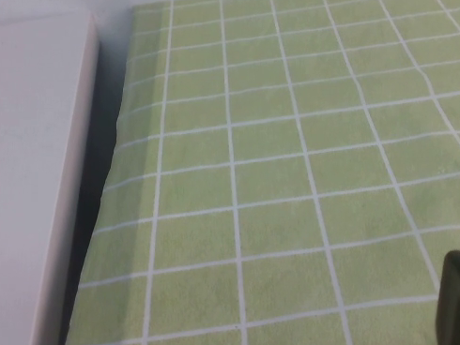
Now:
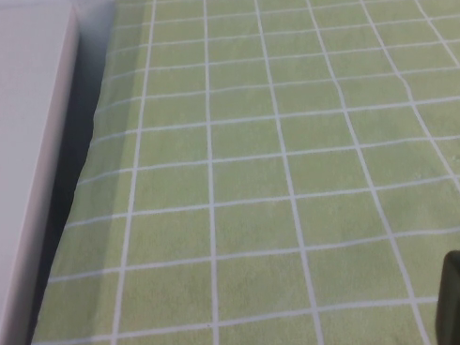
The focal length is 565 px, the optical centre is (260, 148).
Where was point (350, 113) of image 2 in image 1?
[370, 110]
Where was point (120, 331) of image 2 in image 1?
[150, 334]
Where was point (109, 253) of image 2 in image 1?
[136, 258]
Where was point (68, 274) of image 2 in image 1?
[97, 279]
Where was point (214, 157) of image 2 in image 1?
[236, 159]
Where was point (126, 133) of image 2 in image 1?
[148, 138]
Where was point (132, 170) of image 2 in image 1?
[156, 174]
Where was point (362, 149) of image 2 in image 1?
[384, 145]
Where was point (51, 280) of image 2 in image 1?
[81, 286]
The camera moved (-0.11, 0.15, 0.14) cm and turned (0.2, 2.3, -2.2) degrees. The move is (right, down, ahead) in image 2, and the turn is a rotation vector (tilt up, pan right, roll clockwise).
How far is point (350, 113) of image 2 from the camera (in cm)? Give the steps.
Match in image 1: (370, 110)
Lens distortion: small
With the camera's turn undone = (370, 110) rotated by (-0.2, -2.3, 2.2) degrees = (348, 116)
Shift in y = 116 − 113 = 3 px, too small to triangulate
Depth by eye ≈ 41.5 cm
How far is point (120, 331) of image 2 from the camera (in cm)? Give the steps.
Match in image 1: (150, 334)
Lens distortion: small
With the camera's turn undone = (150, 334) rotated by (-0.2, -2.3, 2.2) degrees = (119, 333)
Shift in y = 333 − 331 = 2 px, too small to triangulate
Depth by eye ≈ 28.6 cm
